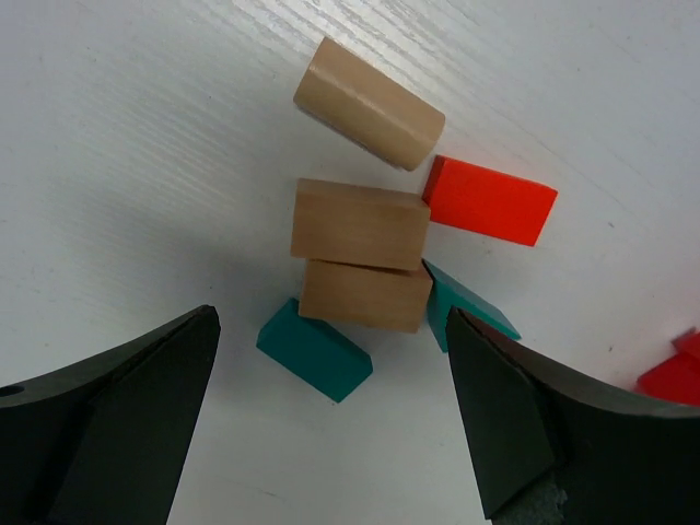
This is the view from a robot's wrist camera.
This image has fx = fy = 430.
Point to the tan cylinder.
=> 368,104
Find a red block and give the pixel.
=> 489,200
